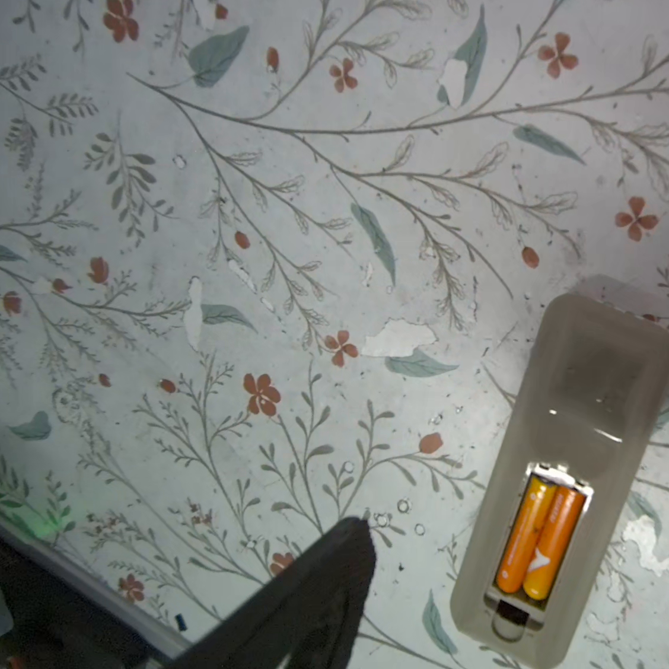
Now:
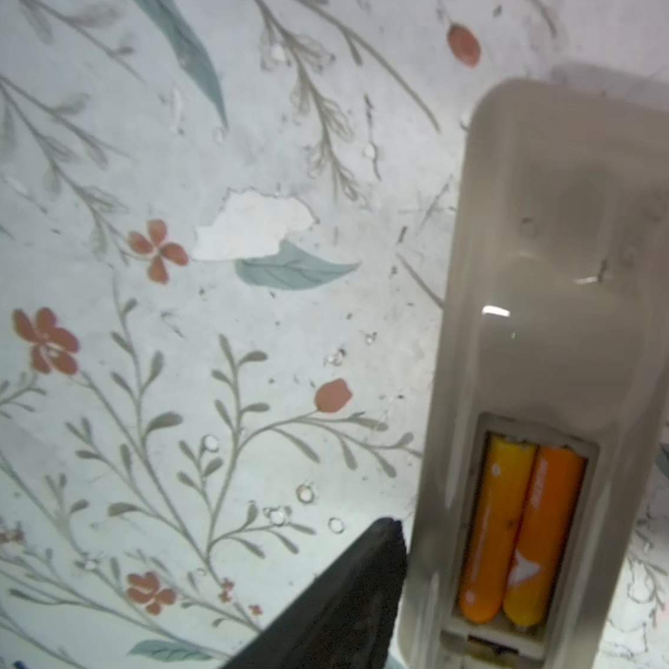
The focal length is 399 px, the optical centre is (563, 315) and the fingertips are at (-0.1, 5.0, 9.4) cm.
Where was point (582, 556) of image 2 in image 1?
[576, 556]
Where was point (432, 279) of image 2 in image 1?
[500, 378]
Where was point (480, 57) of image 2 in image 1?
[538, 264]
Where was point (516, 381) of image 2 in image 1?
[551, 447]
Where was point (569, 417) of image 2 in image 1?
[579, 470]
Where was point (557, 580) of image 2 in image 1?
[558, 571]
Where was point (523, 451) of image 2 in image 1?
[550, 487]
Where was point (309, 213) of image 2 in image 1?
[433, 335]
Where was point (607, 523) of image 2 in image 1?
[592, 536]
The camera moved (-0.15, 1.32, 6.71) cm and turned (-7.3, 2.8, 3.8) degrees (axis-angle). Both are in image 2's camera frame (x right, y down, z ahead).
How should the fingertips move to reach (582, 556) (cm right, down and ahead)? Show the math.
Match in image 1: (576, 556)
Lens distortion: small, but non-square pixels can throw off triangulation
Depth ≈ 8.4 cm
Right of the camera ≈ 0.4 cm
Down from the camera ≈ 4.8 cm
Offset = (right, down, depth) − fingertips = (0.4, 4.8, 8.4) − (-0.1, 5.0, 9.4) = (0.5, -0.2, -1.0) cm
Between the fingers? yes
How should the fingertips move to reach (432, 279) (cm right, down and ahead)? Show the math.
Match in image 1: (500, 378)
Lens distortion: small, but non-square pixels can throw off triangulation
Depth ≈ 9.4 cm
Right of the camera = (x − centre x) × depth / focal length = (432 − 563) × 9.4 / 399 = -3.1 cm
Down from the camera = (y − centre y) × depth / focal length = (279 − 315) × 9.4 / 399 = -0.8 cm
Offset = (right, down, depth) − fingertips = (-3.1, -0.8, 9.4) − (-0.1, 5.0, 9.4) = (-3.0, -5.8, 0.0) cm
Between the fingers? no
